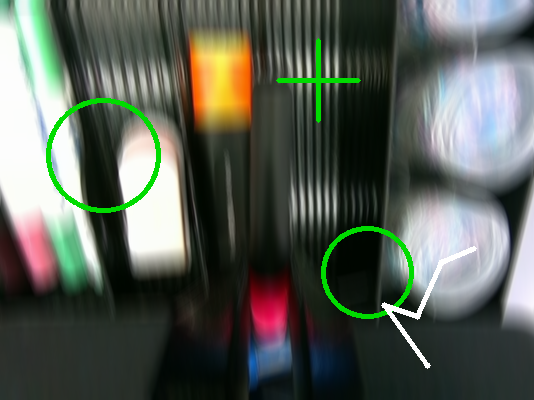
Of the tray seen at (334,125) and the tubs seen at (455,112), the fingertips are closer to the tray.
